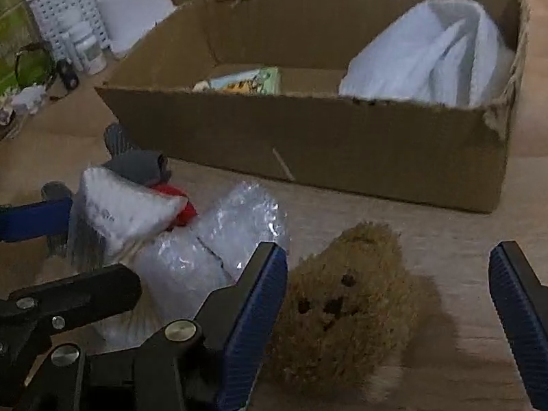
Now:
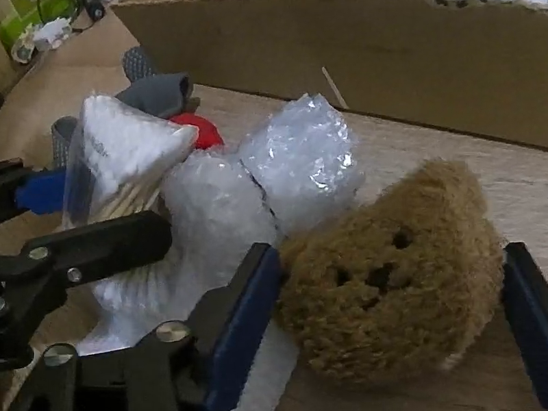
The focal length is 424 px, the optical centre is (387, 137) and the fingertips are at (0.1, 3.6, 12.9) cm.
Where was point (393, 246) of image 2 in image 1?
[342, 284]
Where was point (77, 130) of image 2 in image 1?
[77, 196]
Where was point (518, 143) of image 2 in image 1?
[432, 205]
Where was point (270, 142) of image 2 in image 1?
[220, 220]
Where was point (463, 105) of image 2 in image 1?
[384, 177]
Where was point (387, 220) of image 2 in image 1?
[336, 265]
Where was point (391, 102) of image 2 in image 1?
[329, 176]
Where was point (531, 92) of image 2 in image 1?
[433, 166]
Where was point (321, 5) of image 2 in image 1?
[269, 104]
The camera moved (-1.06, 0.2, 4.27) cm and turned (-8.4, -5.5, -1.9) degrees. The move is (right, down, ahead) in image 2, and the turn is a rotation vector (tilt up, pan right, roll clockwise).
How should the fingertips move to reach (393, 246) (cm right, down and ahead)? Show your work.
In image 1: (342, 284)
Lens distortion: too large to triangulate
Estimated depth ≈ 10.9 cm
Right of the camera = (x − centre x) × depth / focal length = (393 − 387) × 10.9 / 424 = 0.2 cm
Down from the camera = (y − centre y) × depth / focal length = (246 − 137) × 10.9 / 424 = 2.8 cm
Offset = (right, down, depth) − fingertips = (0.2, 2.8, 10.9) − (0.1, 3.6, 12.9) = (0.1, -0.8, -2.0) cm
Would closing now pinch that exact spot? maybe
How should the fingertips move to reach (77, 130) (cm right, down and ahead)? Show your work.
In image 1: (77, 196)
Lens distortion: too large to triangulate
Estimated depth ≈ 13.8 cm
Right of the camera ≈ -12.6 cm
Down from the camera ≈ -0.3 cm
Offset = (right, down, depth) − fingertips = (-12.6, -0.3, 13.8) − (0.1, 3.6, 12.9) = (-12.7, -3.9, 0.9) cm
Would closing now pinch that exact spot? no
